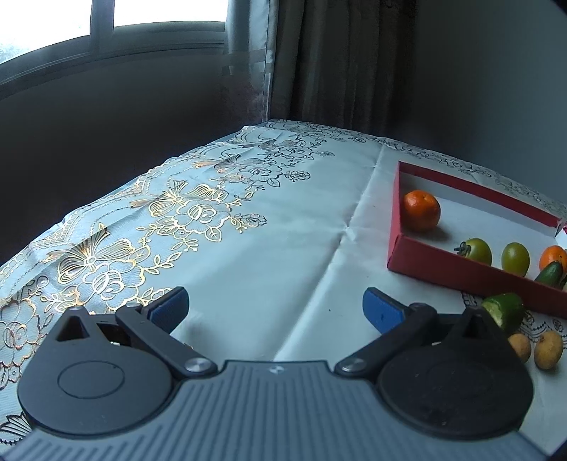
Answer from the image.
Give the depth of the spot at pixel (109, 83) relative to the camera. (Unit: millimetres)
522 mm, roughly.
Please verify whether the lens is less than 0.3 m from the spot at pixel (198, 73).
nope
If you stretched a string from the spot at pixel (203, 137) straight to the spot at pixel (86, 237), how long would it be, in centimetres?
roughly 62.9 cm
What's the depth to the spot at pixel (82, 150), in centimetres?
Roughly 55.1 cm.
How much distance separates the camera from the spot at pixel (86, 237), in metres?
Roughly 0.208 m from the viewpoint.
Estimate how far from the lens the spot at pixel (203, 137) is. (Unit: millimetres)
The camera is 767 mm from the spot at pixel (203, 137).
